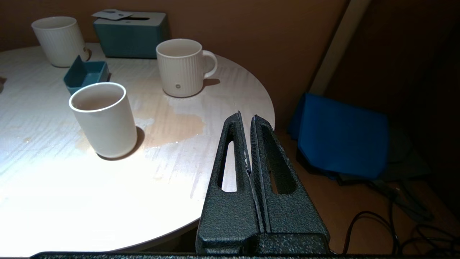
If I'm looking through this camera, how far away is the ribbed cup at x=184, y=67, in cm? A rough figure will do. Close to 46 cm.
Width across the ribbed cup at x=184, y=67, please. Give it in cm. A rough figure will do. That'd be about 13 cm.
